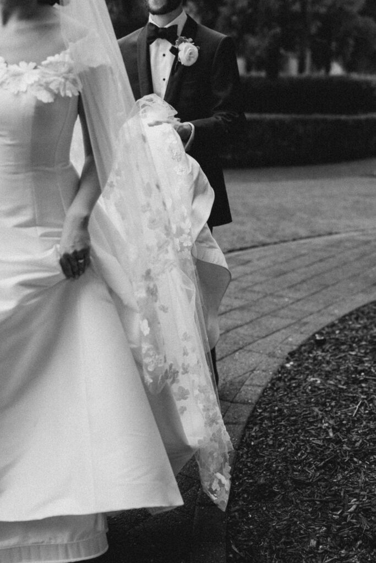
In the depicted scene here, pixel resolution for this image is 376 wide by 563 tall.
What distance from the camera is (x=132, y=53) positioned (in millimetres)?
3635

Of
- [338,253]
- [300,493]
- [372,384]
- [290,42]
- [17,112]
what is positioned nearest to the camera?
[17,112]

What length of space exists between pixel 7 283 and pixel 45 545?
0.83 meters

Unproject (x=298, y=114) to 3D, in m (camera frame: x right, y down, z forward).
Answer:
(2.93, -4.44, 20.33)

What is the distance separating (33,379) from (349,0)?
1875 cm

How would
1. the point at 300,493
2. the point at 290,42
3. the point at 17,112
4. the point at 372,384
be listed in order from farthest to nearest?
the point at 290,42
the point at 372,384
the point at 300,493
the point at 17,112

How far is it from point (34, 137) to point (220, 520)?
5.20ft

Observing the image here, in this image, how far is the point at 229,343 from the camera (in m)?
4.97

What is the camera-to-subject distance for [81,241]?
248 cm

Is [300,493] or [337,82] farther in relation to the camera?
[337,82]

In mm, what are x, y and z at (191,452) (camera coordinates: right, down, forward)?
(12, 603, 2697)

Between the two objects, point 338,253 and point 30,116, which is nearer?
point 30,116

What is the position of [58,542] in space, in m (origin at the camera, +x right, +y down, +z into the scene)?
(-0.40, 0.81, 2.38)

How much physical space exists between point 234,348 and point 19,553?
2.64 metres

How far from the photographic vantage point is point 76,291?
2.48 meters

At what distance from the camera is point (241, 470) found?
337 cm

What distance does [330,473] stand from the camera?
10.9ft

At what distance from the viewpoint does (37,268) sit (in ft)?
7.89

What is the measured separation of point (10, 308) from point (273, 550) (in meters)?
1.29

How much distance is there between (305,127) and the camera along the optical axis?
61.3ft

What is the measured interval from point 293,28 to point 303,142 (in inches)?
108

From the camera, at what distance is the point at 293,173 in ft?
55.3
